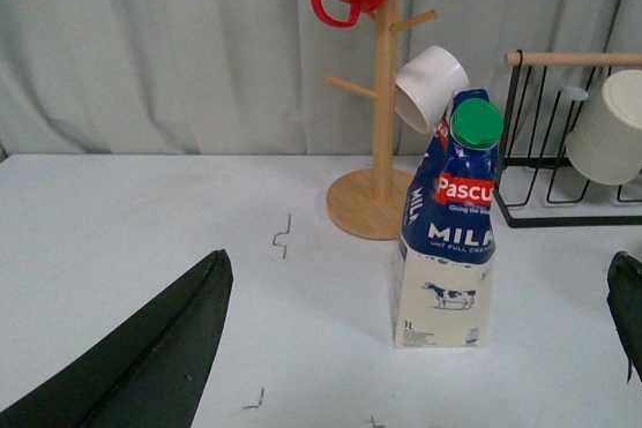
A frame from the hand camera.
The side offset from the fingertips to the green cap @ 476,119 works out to 2.3in to the right.
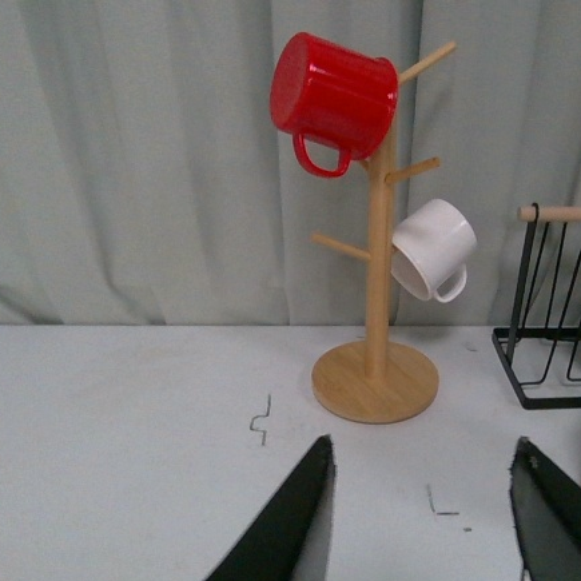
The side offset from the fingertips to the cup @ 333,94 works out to 1.1in to the left.
